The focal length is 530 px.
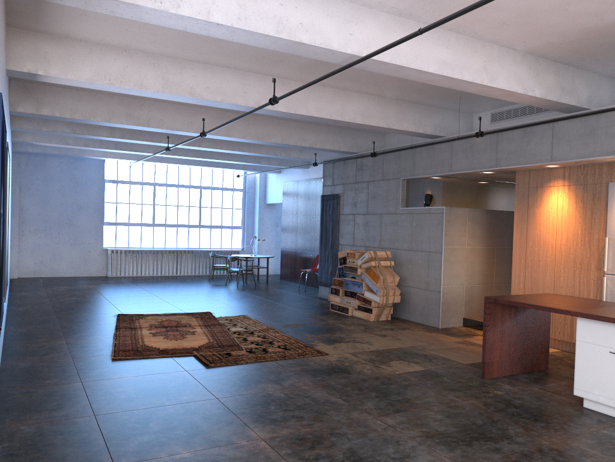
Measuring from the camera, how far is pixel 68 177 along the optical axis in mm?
15882

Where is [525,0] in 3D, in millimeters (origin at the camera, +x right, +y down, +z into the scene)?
(1899, -2352, 5183)

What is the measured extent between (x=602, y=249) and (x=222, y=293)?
884cm

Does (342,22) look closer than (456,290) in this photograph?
Yes

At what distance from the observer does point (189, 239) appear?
58.8ft

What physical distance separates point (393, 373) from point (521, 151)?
12.9 feet

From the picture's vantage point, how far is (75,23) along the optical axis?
614cm

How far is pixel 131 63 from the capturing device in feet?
23.1

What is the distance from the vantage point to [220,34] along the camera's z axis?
4.96 m

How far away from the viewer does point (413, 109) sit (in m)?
9.47

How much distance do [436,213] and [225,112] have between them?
466cm

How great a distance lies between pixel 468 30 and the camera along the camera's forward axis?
6.00m

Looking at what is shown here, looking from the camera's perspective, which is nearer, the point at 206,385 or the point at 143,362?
the point at 206,385

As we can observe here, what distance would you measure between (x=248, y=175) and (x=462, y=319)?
36.7 feet

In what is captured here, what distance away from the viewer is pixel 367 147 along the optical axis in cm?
1241

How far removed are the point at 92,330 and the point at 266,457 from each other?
541 centimetres

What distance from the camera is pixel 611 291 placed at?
715cm

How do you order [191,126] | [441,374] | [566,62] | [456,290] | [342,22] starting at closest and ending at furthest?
[342,22] < [441,374] < [566,62] < [456,290] < [191,126]

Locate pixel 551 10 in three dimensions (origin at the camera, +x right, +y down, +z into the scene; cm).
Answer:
(224, -235, 538)

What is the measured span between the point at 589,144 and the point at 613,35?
1.46 meters

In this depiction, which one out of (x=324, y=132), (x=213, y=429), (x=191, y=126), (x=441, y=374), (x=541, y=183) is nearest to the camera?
(x=213, y=429)

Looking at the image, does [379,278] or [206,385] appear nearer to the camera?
[206,385]

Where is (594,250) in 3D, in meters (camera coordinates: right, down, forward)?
(3.69, 0.11, 7.42)
